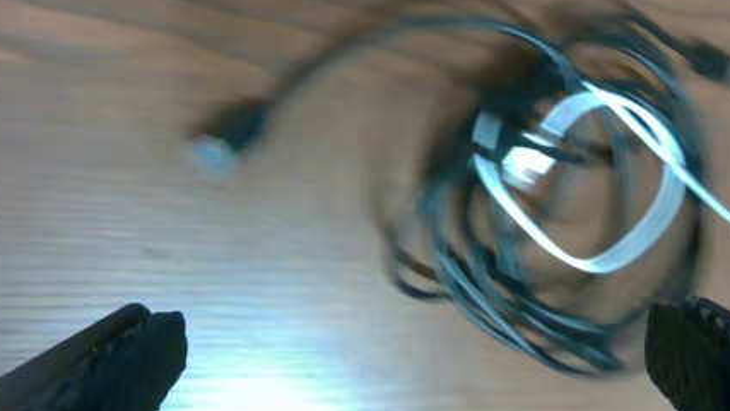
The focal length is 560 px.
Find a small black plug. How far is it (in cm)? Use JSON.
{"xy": [231, 131], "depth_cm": 22.2}
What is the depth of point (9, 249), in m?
0.200
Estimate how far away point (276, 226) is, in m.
0.231
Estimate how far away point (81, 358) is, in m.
0.071
